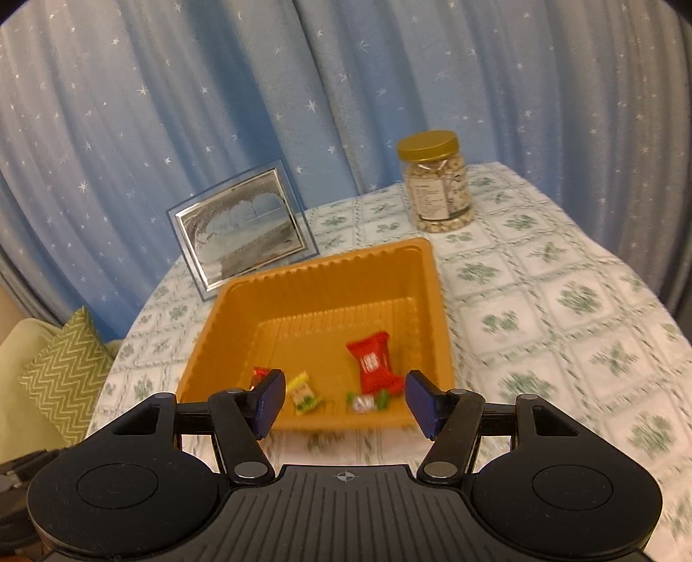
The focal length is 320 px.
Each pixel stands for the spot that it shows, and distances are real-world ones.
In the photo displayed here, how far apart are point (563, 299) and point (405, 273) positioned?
0.187 meters

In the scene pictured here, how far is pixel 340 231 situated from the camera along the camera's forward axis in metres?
0.578

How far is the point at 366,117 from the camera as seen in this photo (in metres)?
0.619

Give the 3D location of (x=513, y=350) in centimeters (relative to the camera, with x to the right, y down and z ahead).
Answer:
(16.5, 5.1, 28.6)

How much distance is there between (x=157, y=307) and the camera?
0.586 meters

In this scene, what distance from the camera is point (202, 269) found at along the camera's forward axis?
506 millimetres

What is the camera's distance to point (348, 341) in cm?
36.4

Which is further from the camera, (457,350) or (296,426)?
(457,350)

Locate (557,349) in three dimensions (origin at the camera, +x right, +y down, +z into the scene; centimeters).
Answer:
(20.7, 4.9, 26.5)

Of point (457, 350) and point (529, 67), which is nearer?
point (457, 350)

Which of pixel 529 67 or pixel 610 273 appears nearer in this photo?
pixel 610 273

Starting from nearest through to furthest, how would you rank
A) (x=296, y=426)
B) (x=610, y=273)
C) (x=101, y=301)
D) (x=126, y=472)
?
(x=126, y=472)
(x=296, y=426)
(x=610, y=273)
(x=101, y=301)

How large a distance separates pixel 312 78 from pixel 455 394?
656mm

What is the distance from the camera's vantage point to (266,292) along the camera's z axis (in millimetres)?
410

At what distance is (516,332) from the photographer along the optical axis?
11.77 inches

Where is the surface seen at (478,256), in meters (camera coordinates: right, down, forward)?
(0.176, -0.056, 0.402)

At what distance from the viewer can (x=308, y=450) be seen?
0.919 feet

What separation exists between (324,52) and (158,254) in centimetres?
70.7

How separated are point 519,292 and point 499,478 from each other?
33.0cm

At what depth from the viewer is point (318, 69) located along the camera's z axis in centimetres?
53.3

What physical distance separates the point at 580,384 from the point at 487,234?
263 mm

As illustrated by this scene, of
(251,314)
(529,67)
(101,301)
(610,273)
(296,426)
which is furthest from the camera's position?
(101,301)

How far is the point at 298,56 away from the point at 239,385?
594mm
